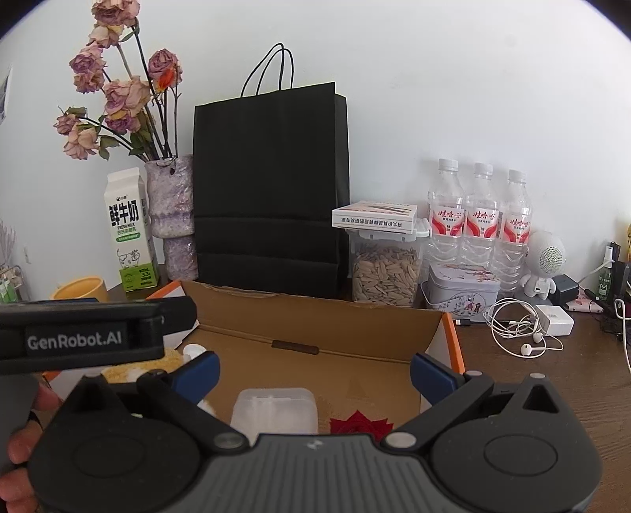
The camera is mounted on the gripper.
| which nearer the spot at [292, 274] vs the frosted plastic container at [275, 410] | frosted plastic container at [275, 410] |
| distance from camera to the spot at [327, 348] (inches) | 13.0 |
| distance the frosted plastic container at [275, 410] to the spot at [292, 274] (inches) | 11.0 |
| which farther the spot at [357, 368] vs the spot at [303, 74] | spot at [303, 74] |
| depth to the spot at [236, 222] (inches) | 17.7 |
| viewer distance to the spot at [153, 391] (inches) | 2.9 |
